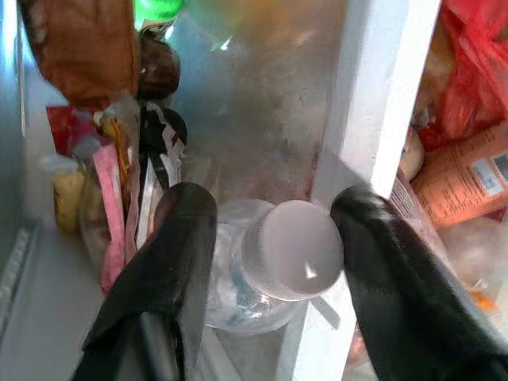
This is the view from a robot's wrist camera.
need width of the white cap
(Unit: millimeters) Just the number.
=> 30
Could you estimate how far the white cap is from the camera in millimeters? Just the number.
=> 95
